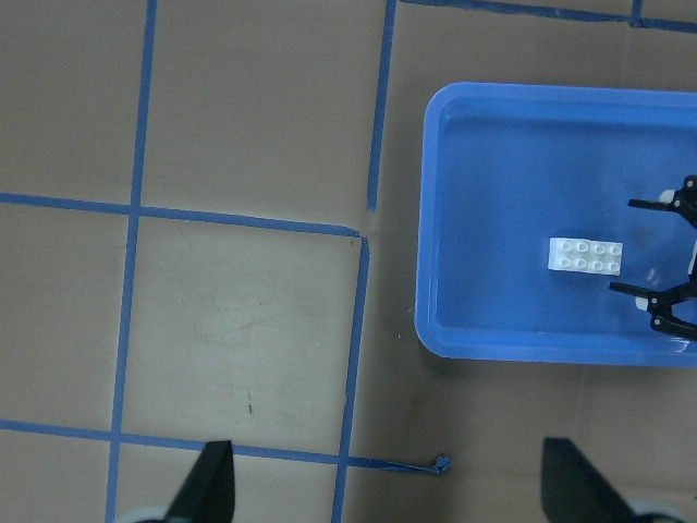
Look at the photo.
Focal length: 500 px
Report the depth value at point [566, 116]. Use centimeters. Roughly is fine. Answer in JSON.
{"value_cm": 51}
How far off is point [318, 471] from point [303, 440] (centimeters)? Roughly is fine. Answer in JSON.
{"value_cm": 4}
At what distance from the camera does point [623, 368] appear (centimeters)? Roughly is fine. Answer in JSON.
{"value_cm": 53}
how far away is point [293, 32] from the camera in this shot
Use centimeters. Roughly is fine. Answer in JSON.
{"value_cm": 51}
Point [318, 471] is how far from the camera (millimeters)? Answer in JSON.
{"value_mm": 534}
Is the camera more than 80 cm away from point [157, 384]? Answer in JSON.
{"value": false}
